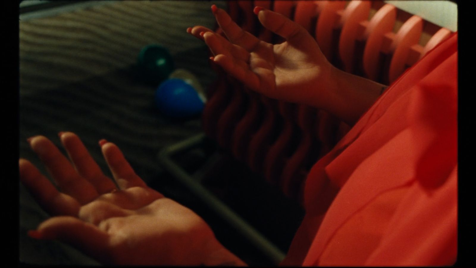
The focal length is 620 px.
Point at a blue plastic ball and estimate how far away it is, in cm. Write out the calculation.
Location: (177, 99)
Endpoints: (156, 91), (203, 108)
Size in pixels = sqrt((203 - 156)^2 + (108 - 91)^2) = 50 px
Actual size ≈ 7.4 cm
Depth = focal length * actual size / size in pixels = 620 * 7.4 / 50 = 91.8 cm
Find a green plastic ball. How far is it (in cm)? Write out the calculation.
Location: (154, 64)
Endpoints: (153, 44), (156, 85)
Size in pixels = sqrt((156 - 153)^2 + (85 - 44)^2) = 41 px
Actual size ≈ 6.6 cm
Depth = focal length * actual size / size in pixels = 620 * 6.6 / 41 = 99.8 cm
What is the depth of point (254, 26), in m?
0.61
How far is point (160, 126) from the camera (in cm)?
90.2
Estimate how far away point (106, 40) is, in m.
1.14
